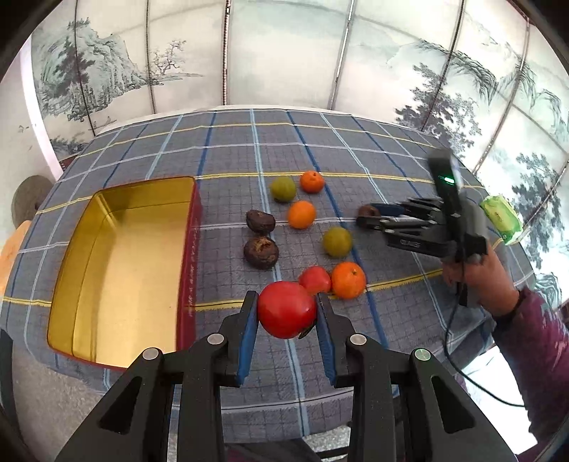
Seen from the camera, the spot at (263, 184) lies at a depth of 13.3 inches.
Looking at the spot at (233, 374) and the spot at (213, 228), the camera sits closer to the spot at (233, 374).
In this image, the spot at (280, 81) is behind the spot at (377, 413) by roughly 28.9 inches.
